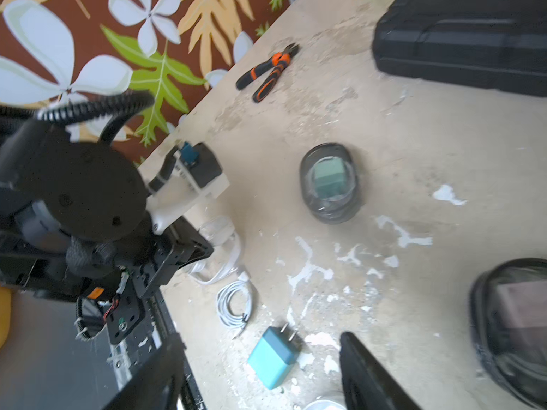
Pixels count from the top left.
Prompt: how far forward must the claw go to be level with the teal block at (328, 178)
Tell me briefly. Don't guess: give "NOT_FOUND" if it isn't shown.
Response: Close to 24.2 cm.

Prompt: How far left or right of the fingertips is the pink block at (538, 315)? Tell me briefly. Don't guess: give "NOT_FOUND" if it isn't shown.
Response: Probably 22.0 cm right.

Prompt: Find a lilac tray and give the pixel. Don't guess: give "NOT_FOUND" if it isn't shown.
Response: NOT_FOUND

